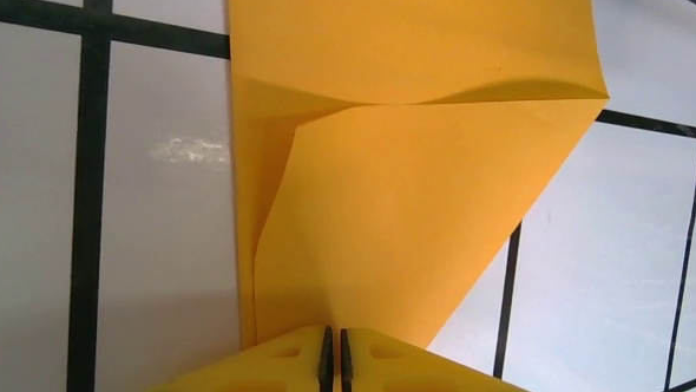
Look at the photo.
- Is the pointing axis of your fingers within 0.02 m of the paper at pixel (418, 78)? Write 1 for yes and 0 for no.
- 0
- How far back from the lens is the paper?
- approximately 0.099 m
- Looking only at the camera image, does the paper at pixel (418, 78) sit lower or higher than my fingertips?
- higher
